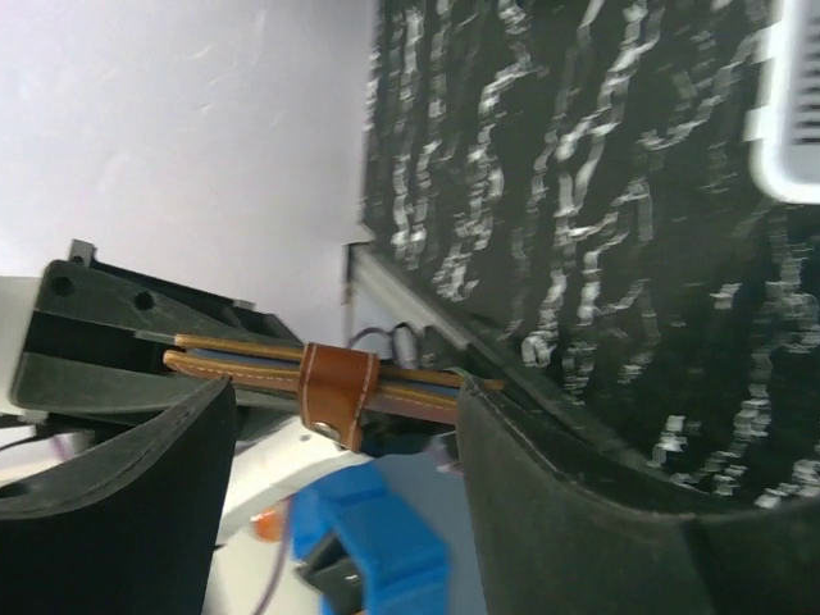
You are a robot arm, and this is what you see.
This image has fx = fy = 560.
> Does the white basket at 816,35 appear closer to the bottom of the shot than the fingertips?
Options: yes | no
no
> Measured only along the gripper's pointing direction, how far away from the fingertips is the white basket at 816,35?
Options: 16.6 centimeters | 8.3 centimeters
16.6 centimeters
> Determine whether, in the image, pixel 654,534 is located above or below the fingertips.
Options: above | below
below
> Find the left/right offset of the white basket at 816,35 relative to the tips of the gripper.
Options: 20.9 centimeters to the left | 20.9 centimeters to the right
20.9 centimeters to the right
